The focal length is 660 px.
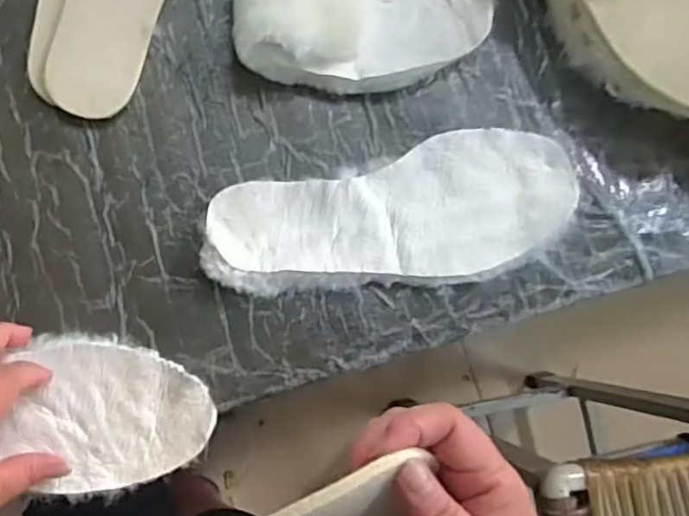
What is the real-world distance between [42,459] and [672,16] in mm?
507

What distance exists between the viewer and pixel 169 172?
1.503ft

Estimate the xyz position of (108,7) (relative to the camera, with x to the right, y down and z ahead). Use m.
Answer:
(-0.169, -0.179, 0.447)

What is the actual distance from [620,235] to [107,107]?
1.257 ft

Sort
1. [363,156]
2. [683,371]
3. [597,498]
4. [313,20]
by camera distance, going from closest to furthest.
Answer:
[313,20], [363,156], [597,498], [683,371]

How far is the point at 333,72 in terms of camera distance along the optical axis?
1.541 ft

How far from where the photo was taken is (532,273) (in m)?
0.50

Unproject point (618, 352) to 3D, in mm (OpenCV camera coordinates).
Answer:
(701, 246, 1869)

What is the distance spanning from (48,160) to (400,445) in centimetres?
31.1

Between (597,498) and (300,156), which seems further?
(597,498)

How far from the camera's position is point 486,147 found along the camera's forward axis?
48.7 centimetres

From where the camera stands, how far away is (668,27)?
48.9 centimetres

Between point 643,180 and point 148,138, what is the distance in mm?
368

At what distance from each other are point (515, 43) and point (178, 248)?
11.71 inches

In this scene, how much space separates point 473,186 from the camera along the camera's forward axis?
0.48 meters

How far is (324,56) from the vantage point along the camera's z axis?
0.46 metres

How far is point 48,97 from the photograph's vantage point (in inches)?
17.08

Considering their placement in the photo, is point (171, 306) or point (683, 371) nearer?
point (171, 306)

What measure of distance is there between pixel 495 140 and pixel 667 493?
45.3 cm

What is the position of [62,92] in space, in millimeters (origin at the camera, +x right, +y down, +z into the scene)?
(-197, -116, 434)

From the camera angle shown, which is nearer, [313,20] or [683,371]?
[313,20]

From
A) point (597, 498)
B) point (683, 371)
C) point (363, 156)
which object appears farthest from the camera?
point (683, 371)

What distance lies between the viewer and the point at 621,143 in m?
0.53
